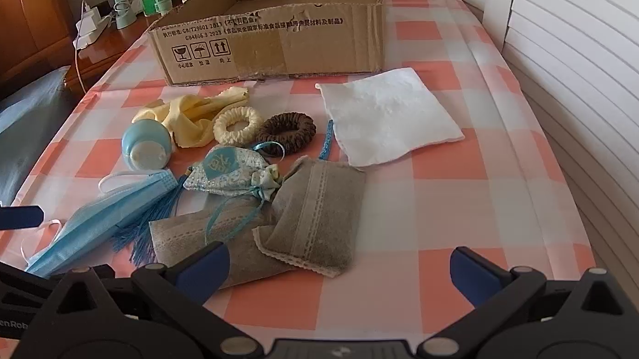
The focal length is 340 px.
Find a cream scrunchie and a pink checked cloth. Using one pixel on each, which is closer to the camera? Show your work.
Cream scrunchie: at (238, 124), depth: about 30.0 cm
Pink checked cloth: at (445, 184), depth: about 23.6 cm
Depths: 23.6 < 30.0
Closer: pink checked cloth
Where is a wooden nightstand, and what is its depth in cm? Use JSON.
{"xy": [104, 46], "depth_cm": 66.9}
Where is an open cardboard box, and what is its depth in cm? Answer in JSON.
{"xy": [279, 46], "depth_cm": 32.0}
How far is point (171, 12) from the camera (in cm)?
35.0
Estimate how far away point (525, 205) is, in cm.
21.6
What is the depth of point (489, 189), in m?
0.229
